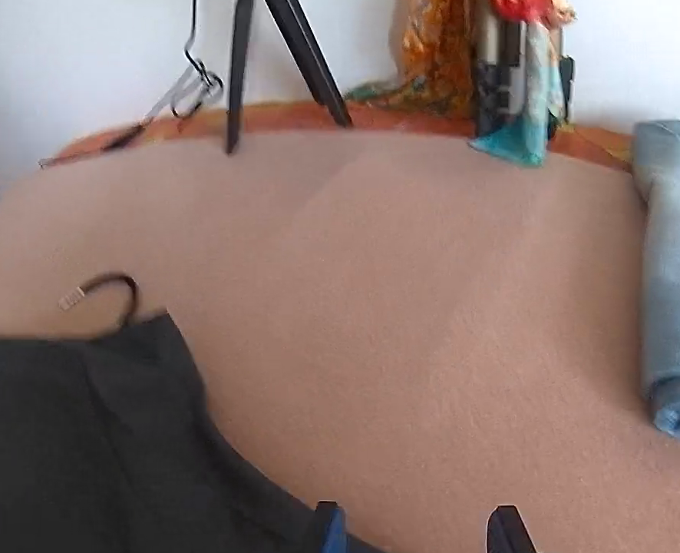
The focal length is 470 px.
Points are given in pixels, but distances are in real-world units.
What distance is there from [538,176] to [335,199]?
0.454 ft

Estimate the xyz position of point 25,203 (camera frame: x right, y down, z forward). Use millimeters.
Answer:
(-407, -120, 516)

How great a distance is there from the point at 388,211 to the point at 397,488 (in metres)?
0.178

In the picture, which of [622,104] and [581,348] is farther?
[622,104]

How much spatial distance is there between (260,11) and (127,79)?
0.638 ft

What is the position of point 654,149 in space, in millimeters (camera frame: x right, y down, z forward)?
(206, -101, 266)

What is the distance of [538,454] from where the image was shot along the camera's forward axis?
160 millimetres

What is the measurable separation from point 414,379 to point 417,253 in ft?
0.279

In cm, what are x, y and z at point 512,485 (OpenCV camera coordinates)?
(6.3, 7.5, 15.3)

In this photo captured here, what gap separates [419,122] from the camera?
1.299 ft

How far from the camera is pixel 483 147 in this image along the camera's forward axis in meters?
0.336

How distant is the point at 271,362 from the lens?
0.220 m

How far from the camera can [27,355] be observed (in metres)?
0.258

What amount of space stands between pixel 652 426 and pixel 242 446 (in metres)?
0.174

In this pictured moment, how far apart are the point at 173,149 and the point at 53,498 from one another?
0.382 meters

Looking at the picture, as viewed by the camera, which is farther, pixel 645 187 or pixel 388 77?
pixel 388 77

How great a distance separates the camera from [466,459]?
165 millimetres

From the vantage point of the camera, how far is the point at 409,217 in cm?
28.6

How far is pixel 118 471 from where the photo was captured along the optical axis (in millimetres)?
168

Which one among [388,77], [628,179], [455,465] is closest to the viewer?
[455,465]

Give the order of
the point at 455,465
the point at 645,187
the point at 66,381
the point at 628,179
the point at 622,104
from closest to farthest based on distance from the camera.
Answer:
the point at 455,465
the point at 66,381
the point at 645,187
the point at 628,179
the point at 622,104

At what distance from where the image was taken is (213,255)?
29.8cm

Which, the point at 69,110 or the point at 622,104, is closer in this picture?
the point at 622,104
